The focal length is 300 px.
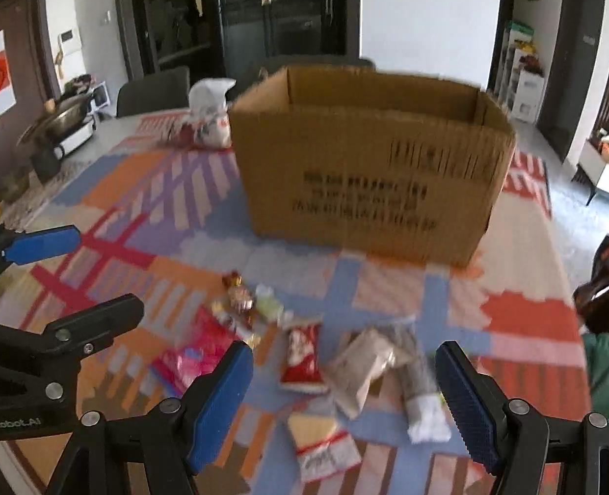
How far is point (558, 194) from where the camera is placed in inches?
60.67

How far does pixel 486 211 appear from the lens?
215mm

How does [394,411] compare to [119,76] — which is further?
[119,76]

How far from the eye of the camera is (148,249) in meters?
0.34

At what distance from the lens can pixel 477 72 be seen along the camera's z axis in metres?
1.02

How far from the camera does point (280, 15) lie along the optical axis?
122.5 centimetres

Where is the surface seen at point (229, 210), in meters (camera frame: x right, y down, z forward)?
(-0.096, -0.047, 0.379)

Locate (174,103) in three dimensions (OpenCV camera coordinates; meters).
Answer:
(-0.453, -0.485, 0.882)

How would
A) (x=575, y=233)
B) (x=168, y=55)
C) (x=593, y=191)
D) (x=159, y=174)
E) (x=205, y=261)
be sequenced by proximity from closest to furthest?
1. (x=205, y=261)
2. (x=159, y=174)
3. (x=575, y=233)
4. (x=593, y=191)
5. (x=168, y=55)

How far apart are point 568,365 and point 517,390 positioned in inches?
2.57

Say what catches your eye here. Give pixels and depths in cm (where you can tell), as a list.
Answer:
- beige packet (362, 371): 18.9 cm
- pot (58, 118)
- patterned tablecloth (109, 198): 45.6 cm
- cardboard box (368, 168): 22.8 cm

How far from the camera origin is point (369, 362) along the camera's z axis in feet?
0.62

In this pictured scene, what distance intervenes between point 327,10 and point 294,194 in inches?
54.69

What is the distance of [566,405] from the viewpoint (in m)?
0.15

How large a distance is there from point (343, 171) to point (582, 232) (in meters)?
1.95

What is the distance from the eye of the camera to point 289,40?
131.6 centimetres

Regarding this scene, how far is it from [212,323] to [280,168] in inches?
5.56

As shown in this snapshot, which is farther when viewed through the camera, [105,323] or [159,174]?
[159,174]
